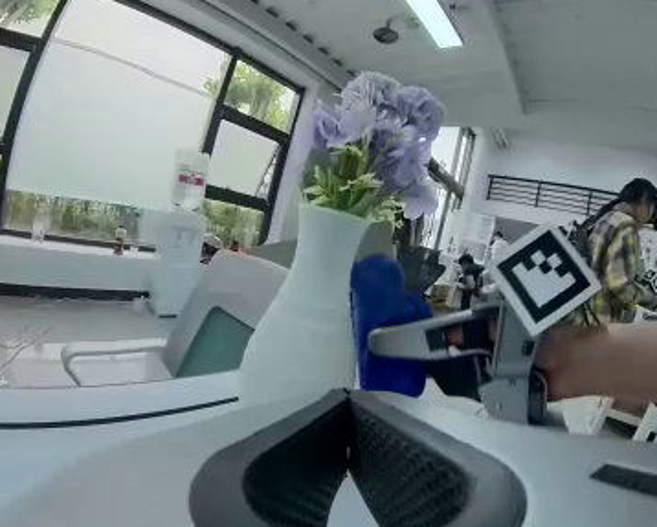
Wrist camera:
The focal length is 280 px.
depth offset the spot at pixel (257, 188) relative to the flower pot at (307, 314) ... 2.89 m
depth offset the spot at pixel (235, 94) relative to the spot at pixel (378, 33) ... 0.91 m
depth offset the spot at pixel (103, 269) relative to the spot at pixel (94, 336) ... 0.43 m
depth reading for the spot at pixel (573, 199) ... 5.89 m
the spot at pixel (463, 230) z-depth ... 6.53 m
the flower pot at (307, 314) to the spot at pixel (94, 336) dist ... 2.04 m
